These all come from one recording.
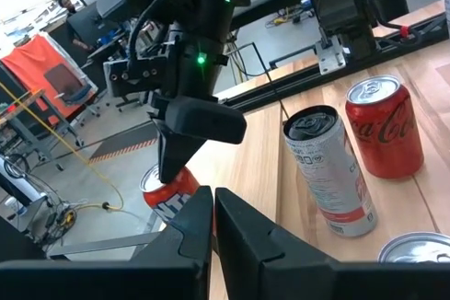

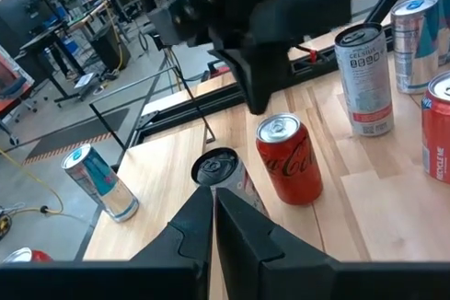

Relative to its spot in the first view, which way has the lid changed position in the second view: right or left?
Left
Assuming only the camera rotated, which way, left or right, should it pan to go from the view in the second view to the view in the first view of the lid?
Left
